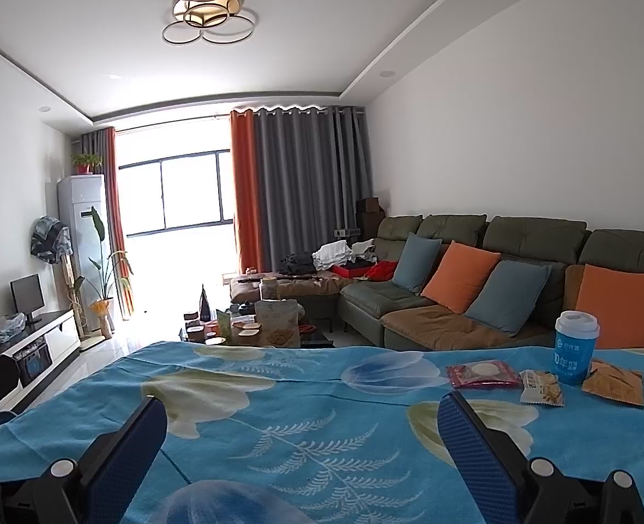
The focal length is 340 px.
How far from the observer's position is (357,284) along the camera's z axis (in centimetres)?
237.5

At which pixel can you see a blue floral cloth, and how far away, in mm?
(298, 420), 284 mm

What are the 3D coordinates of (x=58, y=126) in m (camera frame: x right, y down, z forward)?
(-2.711, -1.565, 2.514)

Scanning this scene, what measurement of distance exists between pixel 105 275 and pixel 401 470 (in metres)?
3.492

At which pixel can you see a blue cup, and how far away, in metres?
(576, 349), 0.281 metres

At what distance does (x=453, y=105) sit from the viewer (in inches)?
90.01

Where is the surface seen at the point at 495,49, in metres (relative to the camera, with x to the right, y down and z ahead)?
(1.178, -1.476, 1.708)

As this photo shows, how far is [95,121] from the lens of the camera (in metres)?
2.821

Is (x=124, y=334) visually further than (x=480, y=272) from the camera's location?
Yes

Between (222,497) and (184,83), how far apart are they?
3338 millimetres

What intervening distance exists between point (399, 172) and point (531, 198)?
1.719 meters

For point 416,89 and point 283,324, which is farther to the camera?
point 416,89

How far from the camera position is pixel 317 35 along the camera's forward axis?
87.24 inches

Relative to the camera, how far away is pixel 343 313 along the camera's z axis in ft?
7.827

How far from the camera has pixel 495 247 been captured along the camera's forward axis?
1741 millimetres

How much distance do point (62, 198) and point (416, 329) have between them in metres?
3.437

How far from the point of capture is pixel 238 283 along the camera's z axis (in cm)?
275.2

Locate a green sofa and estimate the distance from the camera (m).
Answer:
(489, 278), 1.557 m

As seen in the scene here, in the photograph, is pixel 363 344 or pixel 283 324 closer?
pixel 283 324

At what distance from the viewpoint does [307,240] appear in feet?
12.544
